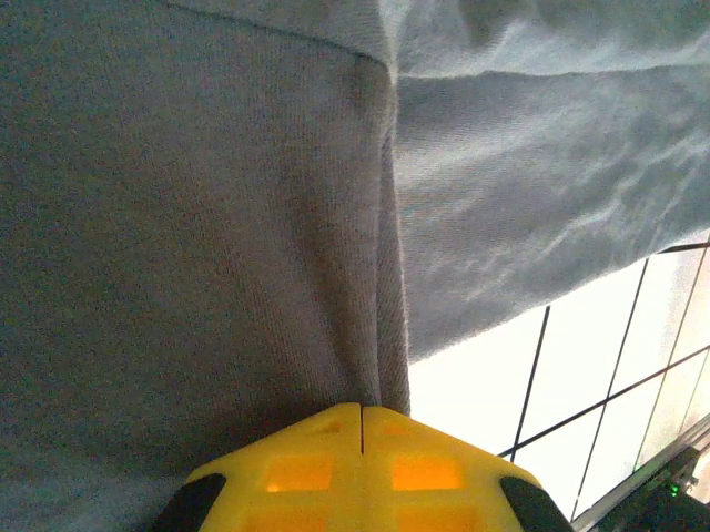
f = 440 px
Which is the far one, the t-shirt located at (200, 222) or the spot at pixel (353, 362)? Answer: spot at pixel (353, 362)
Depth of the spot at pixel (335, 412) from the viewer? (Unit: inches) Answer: 3.4
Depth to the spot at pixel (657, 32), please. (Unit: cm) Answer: 16.1
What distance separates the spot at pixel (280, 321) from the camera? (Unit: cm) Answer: 10.4
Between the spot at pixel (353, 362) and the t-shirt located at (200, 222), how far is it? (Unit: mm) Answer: 52
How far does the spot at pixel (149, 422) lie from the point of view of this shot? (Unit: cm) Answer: 9.4
